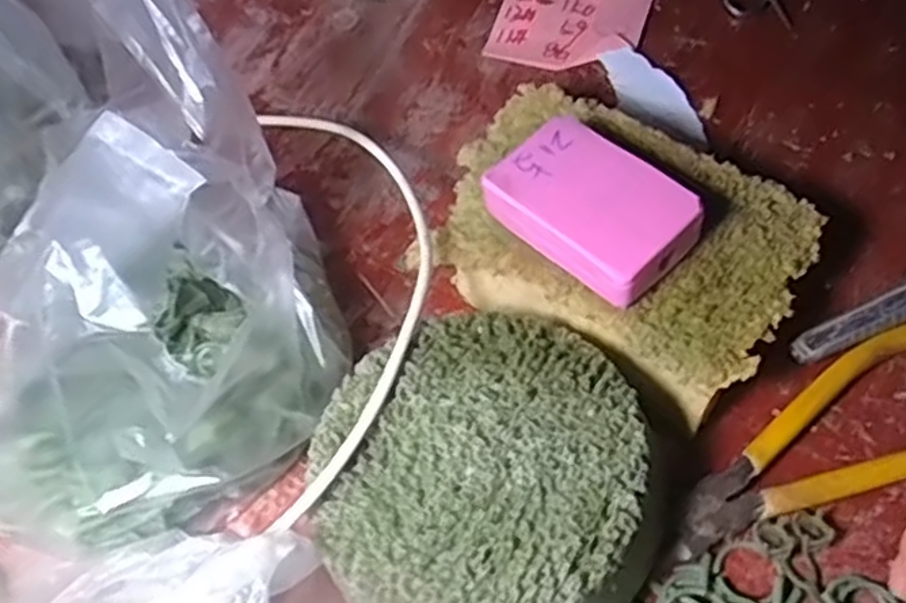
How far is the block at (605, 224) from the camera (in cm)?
27.8
